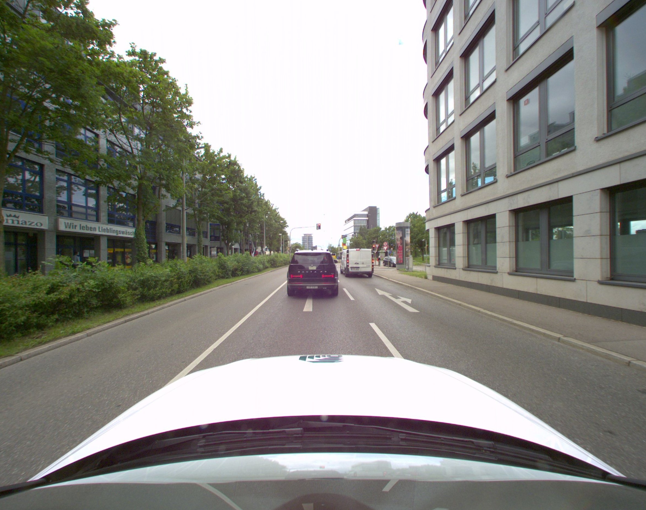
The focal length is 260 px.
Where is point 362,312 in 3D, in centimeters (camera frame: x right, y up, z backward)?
(100, -146, -689)

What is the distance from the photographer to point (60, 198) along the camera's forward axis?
60.6 feet

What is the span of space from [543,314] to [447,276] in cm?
656

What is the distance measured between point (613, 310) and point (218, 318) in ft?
28.6

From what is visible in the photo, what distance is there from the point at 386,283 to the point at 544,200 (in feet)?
25.0

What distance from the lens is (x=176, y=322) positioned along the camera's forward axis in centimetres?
637

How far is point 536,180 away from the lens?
7.58 m

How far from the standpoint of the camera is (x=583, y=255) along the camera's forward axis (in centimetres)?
630

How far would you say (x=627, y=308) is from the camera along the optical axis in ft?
17.9

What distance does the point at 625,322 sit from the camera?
533 cm

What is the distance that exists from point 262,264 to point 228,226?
8.66 metres

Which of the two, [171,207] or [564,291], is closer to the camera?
[564,291]

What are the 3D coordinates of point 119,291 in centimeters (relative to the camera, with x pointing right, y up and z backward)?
(-575, -101, -733)

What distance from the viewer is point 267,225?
55.3 meters

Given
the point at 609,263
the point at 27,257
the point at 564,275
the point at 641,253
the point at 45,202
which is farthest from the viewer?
the point at 27,257

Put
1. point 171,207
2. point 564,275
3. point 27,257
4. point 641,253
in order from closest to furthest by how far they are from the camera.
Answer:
1. point 641,253
2. point 564,275
3. point 27,257
4. point 171,207

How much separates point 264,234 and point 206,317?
48.9 m

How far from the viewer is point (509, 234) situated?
28.5ft

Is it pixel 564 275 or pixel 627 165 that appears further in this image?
pixel 564 275

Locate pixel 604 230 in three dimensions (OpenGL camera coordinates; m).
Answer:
(6.19, 0.52, -5.98)

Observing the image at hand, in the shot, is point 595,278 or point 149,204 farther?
point 149,204

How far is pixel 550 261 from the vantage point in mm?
7488

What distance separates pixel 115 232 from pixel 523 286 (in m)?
24.7
